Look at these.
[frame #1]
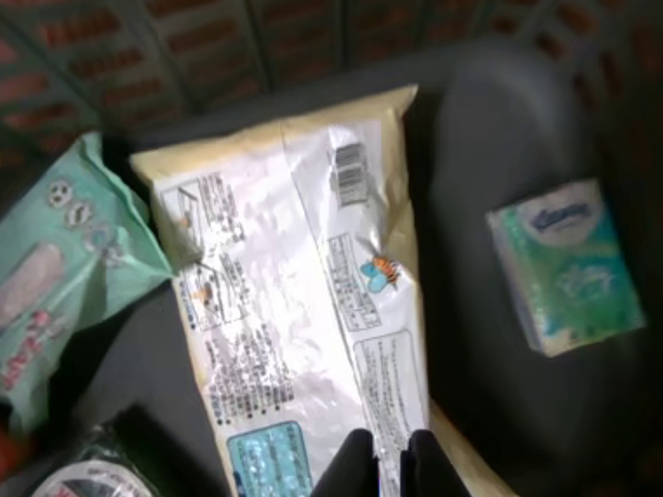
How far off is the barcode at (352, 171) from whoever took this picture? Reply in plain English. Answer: It's roughly 237 millimetres from the lens.
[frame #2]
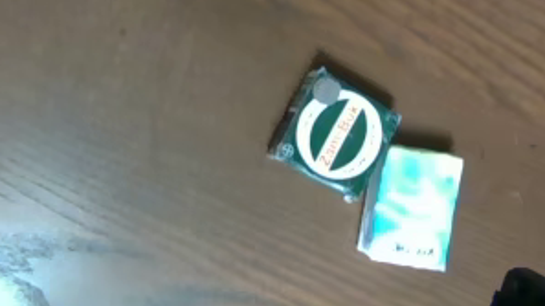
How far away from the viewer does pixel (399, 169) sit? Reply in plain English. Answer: It's 393 millimetres away.
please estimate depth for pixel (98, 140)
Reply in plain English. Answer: It's about 375 millimetres away.
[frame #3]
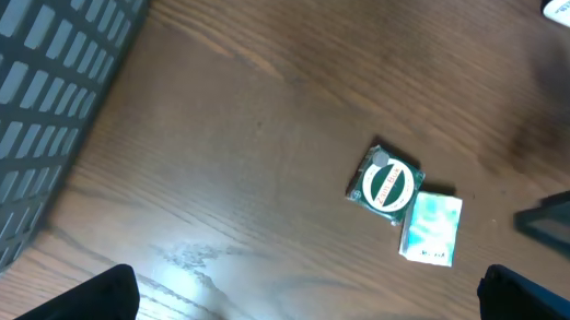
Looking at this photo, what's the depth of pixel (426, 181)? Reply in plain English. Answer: About 398 millimetres.
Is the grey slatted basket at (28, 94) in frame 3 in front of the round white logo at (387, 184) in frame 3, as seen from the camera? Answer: Yep
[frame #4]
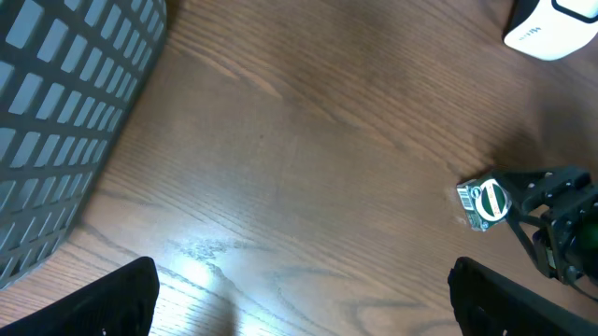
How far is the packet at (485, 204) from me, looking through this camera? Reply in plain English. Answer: 393 millimetres, roughly.
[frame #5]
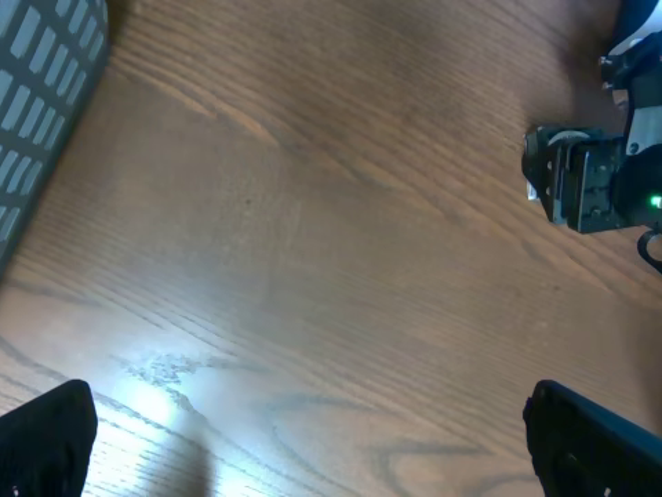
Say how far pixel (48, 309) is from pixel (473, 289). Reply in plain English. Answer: approx 371 millimetres
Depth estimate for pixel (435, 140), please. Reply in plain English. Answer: About 416 millimetres from the camera.
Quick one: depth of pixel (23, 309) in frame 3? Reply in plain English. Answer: About 373 millimetres.
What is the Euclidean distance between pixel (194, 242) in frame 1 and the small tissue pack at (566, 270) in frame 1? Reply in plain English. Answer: roughly 166 millimetres
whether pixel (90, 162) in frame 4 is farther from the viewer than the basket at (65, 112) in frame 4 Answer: Yep
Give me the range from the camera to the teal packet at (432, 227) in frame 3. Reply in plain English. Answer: Around 369 millimetres.
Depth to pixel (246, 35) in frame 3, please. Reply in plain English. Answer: 390 millimetres or so.
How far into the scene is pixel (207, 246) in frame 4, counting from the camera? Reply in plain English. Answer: Maybe 382 millimetres.
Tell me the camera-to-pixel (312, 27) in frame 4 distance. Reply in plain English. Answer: About 400 millimetres from the camera.
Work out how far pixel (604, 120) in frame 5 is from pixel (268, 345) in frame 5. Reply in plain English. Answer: Estimated: 385 millimetres.
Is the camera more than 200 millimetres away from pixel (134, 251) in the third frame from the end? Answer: Yep
